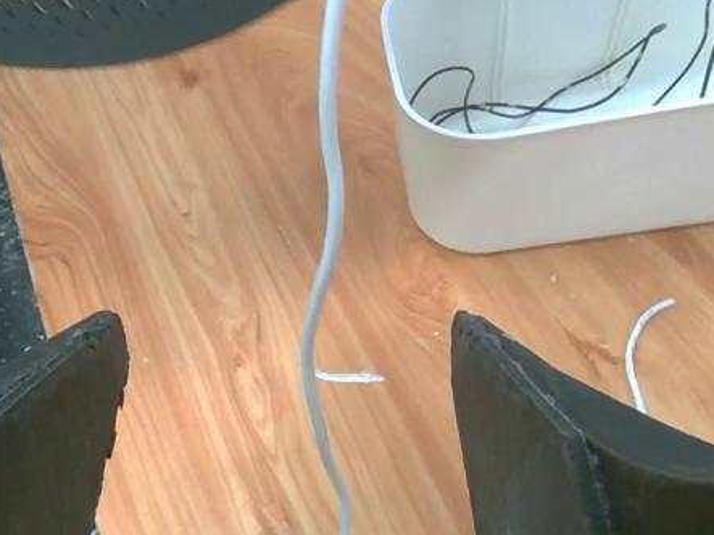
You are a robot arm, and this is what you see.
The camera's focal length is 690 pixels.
Between the spot at (x=426, y=66) and the spot at (x=37, y=426), the object deeper in the scene is the spot at (x=426, y=66).
Of the spot at (x=540, y=479) and the spot at (x=182, y=92), the one nearer the lens is the spot at (x=540, y=479).
Along the camera's viewing axis, the spot at (x=339, y=493) is 25.4 cm out.
Along the camera's viewing axis, the spot at (x=263, y=199) is 33.9 cm out.
